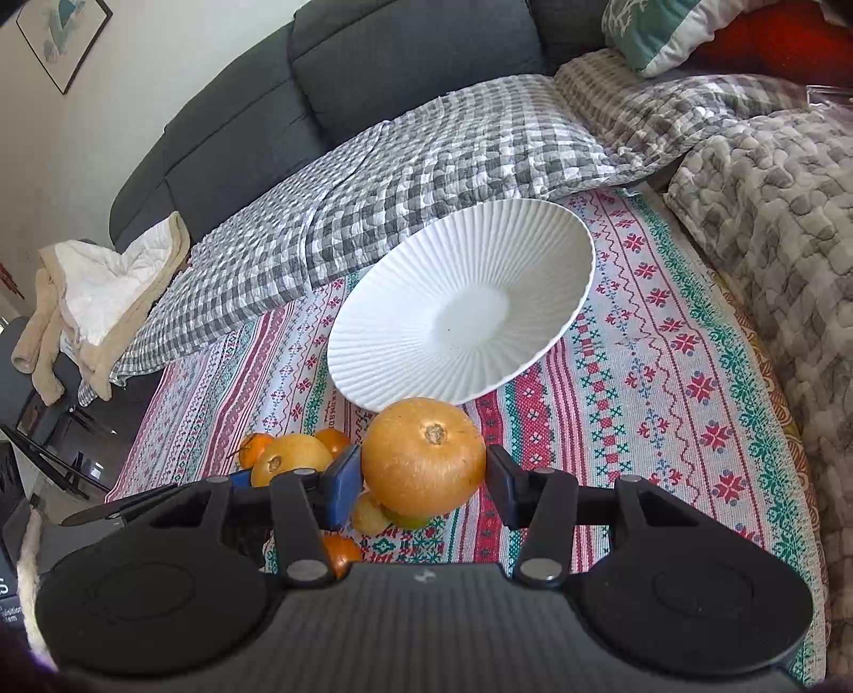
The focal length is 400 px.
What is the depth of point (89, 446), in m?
1.897
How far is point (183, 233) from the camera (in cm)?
106.7
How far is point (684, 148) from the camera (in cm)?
23.6
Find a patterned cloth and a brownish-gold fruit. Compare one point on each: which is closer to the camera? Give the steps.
Patterned cloth: pixel (653, 386), depth ~ 19.0 cm
Brownish-gold fruit: pixel (421, 448), depth ~ 12.9 cm
Comparison: 12.9 < 19.0
Closer: brownish-gold fruit
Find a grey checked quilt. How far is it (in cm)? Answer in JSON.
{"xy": [528, 136], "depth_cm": 36.2}
